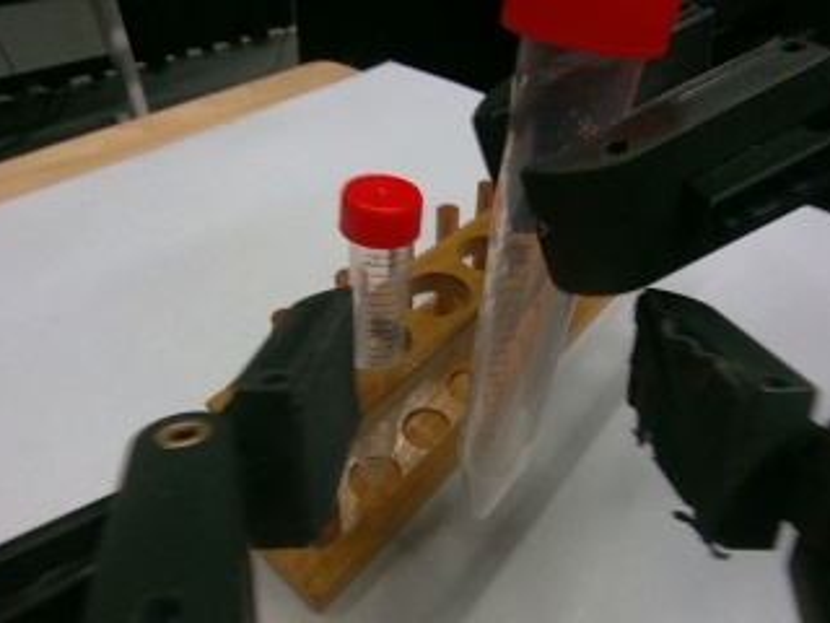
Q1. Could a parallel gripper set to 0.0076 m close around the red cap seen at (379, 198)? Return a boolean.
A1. False

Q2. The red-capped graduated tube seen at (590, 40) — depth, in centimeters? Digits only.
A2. 7.5

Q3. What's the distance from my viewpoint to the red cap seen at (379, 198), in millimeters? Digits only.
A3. 138

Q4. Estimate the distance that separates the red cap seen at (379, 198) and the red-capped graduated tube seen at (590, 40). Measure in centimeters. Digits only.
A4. 7.2

